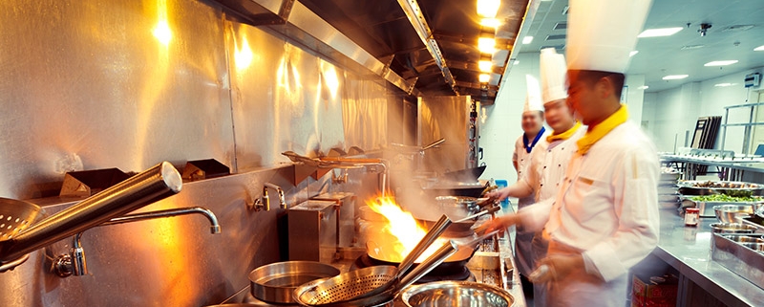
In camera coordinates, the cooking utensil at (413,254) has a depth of 1.24 meters.
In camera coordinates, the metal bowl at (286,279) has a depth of 1.45 meters.
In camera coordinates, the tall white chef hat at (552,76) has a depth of 2.52 meters.
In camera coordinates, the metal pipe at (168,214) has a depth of 0.94 meters.
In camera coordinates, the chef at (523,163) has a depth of 3.07 meters.
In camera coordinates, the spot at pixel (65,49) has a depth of 1.04 meters.
